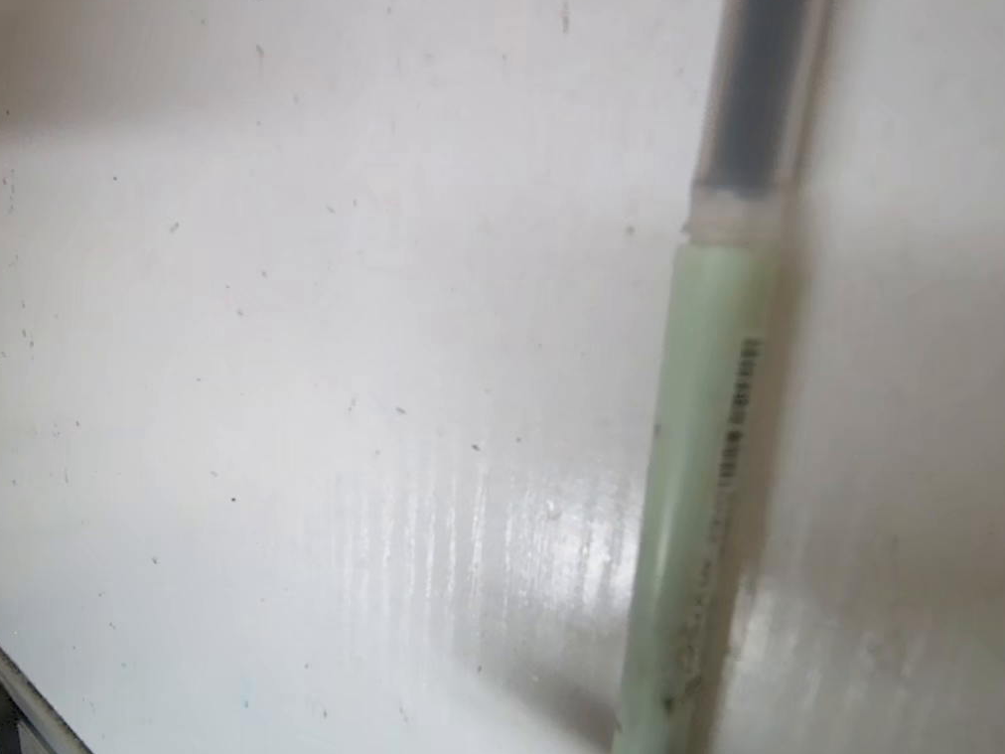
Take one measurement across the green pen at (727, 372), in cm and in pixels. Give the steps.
Actual size ≈ 1.3 cm
Edges: (663, 363), (767, 379)
Size in pixels = sqrt((767 - 663)^2 + (379 - 363)^2) = 105 px
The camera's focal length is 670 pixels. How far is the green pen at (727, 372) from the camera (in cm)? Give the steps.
Depth = focal length * actual size / size in pixels = 670 * 1.3 / 105 = 8.3 cm
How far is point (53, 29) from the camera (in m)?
0.180
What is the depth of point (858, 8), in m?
0.071
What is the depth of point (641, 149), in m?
0.087
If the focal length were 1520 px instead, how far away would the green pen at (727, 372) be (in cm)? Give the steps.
Depth = focal length * actual size / size in pixels = 1520 * 1.3 / 105 = 18.8 cm
